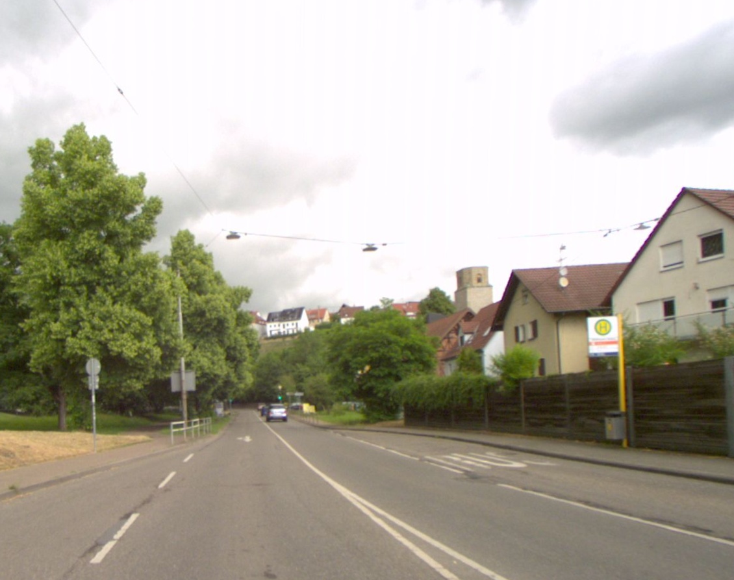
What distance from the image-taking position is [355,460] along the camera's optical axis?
18492 mm

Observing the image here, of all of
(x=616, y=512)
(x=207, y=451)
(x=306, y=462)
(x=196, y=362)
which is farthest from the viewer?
(x=196, y=362)

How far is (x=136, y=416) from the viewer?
58224mm

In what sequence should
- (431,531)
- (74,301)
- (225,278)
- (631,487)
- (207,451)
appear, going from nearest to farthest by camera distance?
(431,531) → (631,487) → (207,451) → (74,301) → (225,278)

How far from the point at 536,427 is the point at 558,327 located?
19899 millimetres

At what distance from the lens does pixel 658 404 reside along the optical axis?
1651cm

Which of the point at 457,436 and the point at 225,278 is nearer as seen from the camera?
the point at 457,436

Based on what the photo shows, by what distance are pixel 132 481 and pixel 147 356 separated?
13.1 meters

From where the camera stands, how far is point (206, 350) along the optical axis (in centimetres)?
4237

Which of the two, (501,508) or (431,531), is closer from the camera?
(431,531)

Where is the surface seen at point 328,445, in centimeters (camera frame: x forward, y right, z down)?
(2497, -170, 647)

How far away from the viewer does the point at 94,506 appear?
901 centimetres

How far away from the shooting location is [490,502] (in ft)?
35.8

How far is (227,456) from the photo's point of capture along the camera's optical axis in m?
19.4

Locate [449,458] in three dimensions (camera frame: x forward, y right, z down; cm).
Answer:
(1849, 228, 504)

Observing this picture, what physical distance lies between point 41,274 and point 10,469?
536 inches

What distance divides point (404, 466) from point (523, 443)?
5.92 m

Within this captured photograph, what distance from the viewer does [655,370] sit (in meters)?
17.6

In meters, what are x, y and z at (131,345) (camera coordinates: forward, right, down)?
(23.97, -10.09, 2.13)

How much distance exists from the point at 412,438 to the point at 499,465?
10.8 metres

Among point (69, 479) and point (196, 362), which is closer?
point (69, 479)

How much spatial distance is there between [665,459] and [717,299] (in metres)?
19.8

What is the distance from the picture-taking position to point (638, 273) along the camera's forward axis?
36.7m
